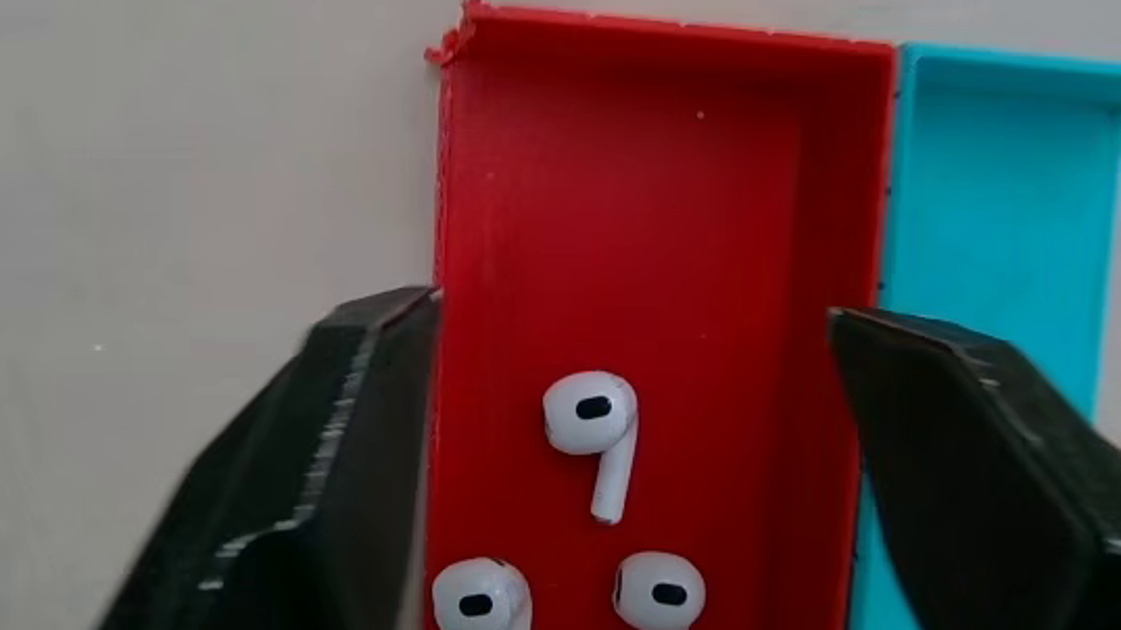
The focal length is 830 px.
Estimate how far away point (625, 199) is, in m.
0.160
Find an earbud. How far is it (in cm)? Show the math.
Position in the image: (593, 403)
Opposite edges: (556, 447), (633, 447)
Apparent size = 633 - 556 = 77 px
Real size ≈ 1.5 cm
Depth = focal length * real size / apparent size = 830 * 1.5 / 77 = 16.2 cm
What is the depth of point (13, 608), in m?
0.146
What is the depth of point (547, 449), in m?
0.161
